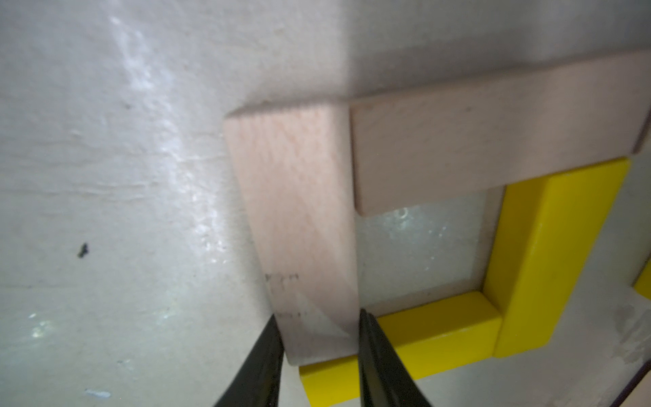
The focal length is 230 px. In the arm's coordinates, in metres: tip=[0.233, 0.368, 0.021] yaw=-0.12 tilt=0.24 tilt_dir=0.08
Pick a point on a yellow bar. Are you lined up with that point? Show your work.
Yellow bar: at (554, 208)
Spot straight below the gripper: (323, 332)
Gap right in the picture ~ 0.075 m
Gap up in the picture ~ 0.053 m
Picture right, in the arm's axes = (cos(yaw), sin(yaw)) = (cos(-0.12), sin(-0.12)) = (0.993, -0.120)
Picture up, in the arm's axes = (-sin(yaw), cos(yaw)) = (0.120, 0.993)
Move = gap right * picture right + gap up * picture up = 0.075 * (0.993, -0.120) + 0.053 * (0.120, 0.993) = (0.081, 0.044) m
Target = tip + move = (0.233, 0.368) + (0.081, 0.044) = (0.314, 0.412) m
Distance to move = sqrt(0.081**2 + 0.044**2) = 0.092 m
Lined up (within 0.02 m)? 0.092 >= 0.02, so no
